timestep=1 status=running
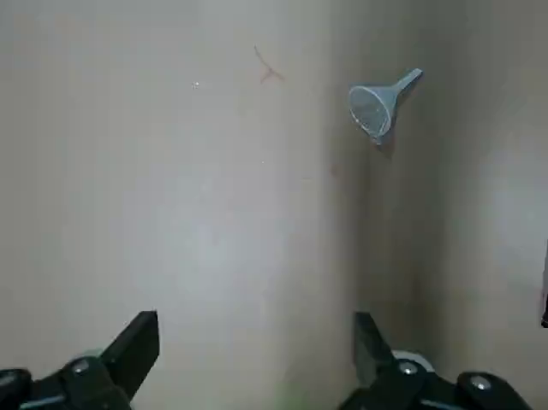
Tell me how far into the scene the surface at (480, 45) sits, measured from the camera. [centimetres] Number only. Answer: 54.5
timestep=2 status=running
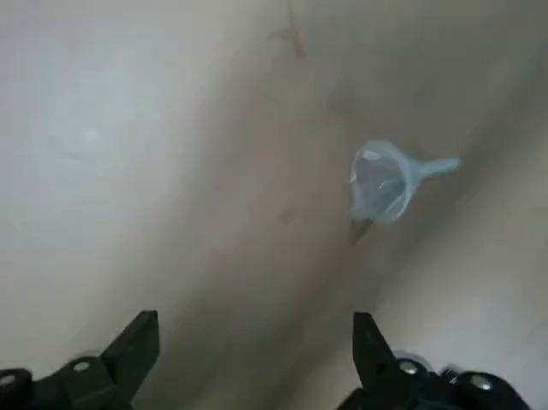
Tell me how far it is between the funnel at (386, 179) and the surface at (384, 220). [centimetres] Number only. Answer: 5.7
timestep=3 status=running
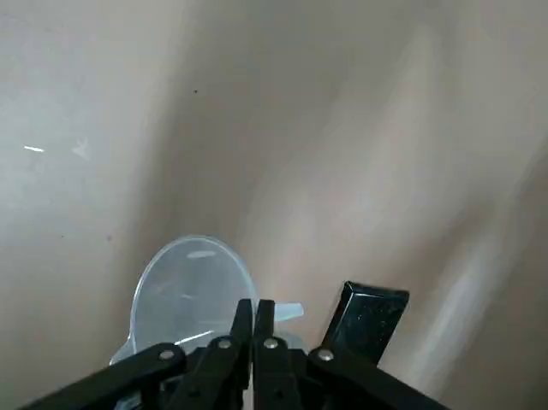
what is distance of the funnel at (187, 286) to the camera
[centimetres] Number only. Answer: 21.6
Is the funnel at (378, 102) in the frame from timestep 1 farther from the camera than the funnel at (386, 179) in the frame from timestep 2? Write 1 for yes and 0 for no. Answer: 1
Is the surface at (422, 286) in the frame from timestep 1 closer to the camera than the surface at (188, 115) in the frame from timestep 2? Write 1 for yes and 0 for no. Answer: 0
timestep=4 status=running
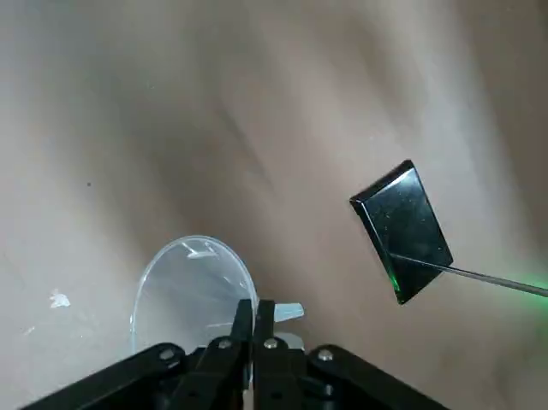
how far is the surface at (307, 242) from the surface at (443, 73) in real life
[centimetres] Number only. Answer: 38.9
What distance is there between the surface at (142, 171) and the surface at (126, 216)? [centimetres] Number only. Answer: 5.8
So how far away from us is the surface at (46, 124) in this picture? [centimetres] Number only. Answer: 37.2
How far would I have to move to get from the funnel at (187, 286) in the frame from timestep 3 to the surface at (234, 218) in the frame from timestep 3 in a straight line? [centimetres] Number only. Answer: 23.0
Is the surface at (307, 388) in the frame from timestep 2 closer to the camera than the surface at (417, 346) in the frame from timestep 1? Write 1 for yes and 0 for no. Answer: 1
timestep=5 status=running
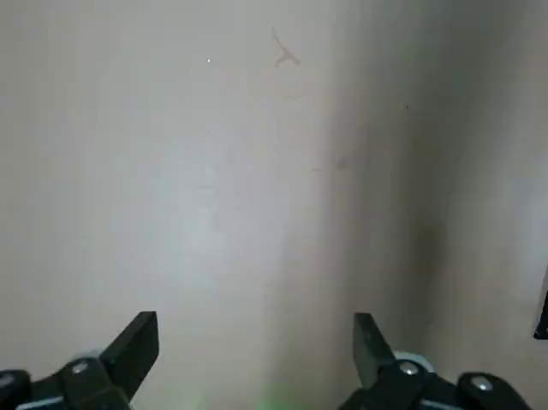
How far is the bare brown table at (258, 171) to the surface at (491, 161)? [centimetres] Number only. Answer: 39.9
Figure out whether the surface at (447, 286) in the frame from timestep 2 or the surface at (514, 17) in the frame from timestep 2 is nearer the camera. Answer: surface at (514, 17) in the frame from timestep 2
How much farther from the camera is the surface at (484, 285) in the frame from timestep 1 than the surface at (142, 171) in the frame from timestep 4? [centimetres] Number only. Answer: 20.8
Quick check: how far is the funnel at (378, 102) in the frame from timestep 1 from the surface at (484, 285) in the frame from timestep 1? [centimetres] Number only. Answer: 39.5
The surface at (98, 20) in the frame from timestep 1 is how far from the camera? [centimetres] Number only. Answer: 55.0
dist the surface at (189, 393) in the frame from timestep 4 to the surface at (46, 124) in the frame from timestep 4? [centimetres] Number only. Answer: 40.4
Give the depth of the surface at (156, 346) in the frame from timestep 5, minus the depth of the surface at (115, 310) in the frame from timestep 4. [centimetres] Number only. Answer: -26.7
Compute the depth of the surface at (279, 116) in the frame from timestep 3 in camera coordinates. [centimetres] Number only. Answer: 41.7
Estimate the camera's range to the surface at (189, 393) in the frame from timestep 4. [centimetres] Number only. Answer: 7.8
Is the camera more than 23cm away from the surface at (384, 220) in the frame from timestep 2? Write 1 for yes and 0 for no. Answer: 1
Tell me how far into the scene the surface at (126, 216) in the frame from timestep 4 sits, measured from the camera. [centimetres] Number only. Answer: 40.7
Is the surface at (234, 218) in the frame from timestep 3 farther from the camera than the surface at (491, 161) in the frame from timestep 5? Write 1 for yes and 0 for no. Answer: 0
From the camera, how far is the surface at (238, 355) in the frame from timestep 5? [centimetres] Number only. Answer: 64.9
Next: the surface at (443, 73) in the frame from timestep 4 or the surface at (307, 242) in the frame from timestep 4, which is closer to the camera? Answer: surface at (307, 242) in the frame from timestep 4
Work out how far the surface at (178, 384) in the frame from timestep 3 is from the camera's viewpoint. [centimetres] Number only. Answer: 8.1
